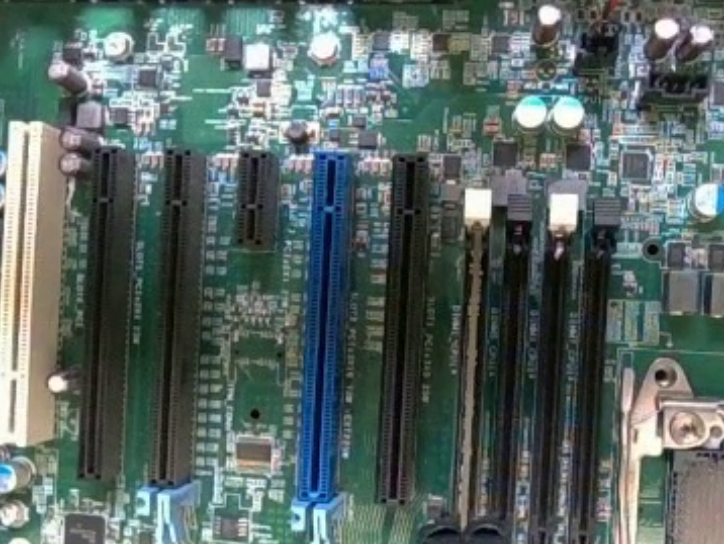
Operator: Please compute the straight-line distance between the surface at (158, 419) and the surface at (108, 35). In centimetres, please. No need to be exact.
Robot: 11 cm
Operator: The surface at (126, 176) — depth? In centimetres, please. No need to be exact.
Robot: 22 cm
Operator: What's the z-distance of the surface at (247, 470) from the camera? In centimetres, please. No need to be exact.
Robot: 21 cm
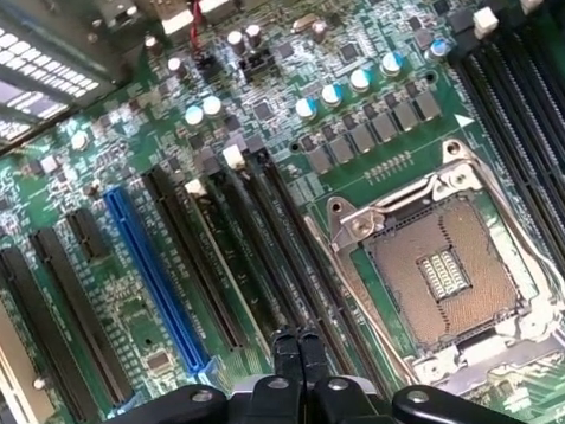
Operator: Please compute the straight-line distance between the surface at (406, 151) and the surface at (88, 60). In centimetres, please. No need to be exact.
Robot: 14 cm
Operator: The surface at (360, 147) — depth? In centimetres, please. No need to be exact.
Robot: 20 cm
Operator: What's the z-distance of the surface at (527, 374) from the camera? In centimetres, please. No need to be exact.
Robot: 21 cm
